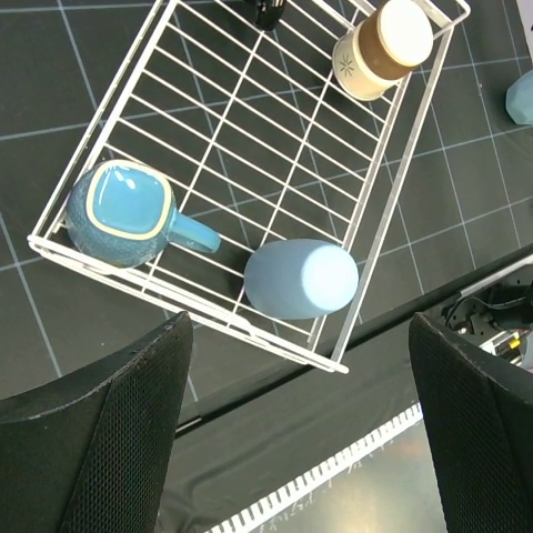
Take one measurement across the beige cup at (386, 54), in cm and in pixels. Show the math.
True span ≈ 6.5 cm
Edge pixels: (362, 23), (403, 75)
Span in the image = √((403 − 362)² + (75 − 23)²) = 66 px
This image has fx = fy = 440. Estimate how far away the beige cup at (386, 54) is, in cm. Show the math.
Distance = focal length × true span ÷ span in the image = 440 × 6.5 ÷ 66 = 43.3 cm
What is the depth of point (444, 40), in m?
0.48
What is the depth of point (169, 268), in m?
0.43
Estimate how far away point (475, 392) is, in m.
0.09
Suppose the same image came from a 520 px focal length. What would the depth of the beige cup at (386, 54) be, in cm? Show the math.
Distance = focal length × true span ÷ span in the image = 520 × 6.5 ÷ 66 = 51.2 cm
